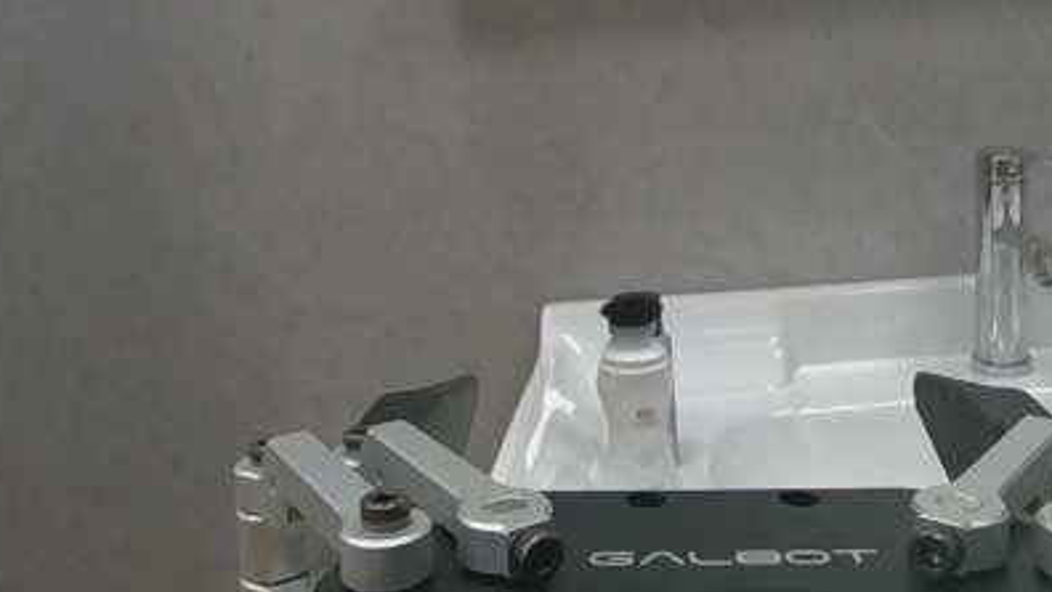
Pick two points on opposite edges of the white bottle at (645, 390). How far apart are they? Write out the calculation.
Real span ≈ 4.1 cm
Endpoints: (599, 392), (673, 390)
Span in pixels = sqrt((673 - 599)^2 + (392 - 390)^2) = 74 px
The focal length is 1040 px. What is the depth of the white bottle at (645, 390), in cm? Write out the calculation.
Depth = focal length * real span / span in pixels = 1040 * 4.1 / 74 = 57.6 cm
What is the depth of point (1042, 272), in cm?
75.3
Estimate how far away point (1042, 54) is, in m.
0.919
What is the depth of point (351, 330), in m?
0.947
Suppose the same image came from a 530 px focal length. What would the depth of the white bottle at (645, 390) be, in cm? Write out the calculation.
Depth = focal length * real span / span in pixels = 530 * 4.1 / 74 = 29.4 cm
